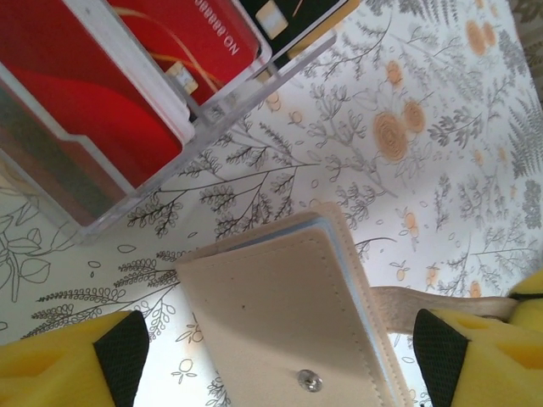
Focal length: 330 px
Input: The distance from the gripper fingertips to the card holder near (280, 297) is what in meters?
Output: The gap is 0.012 metres.
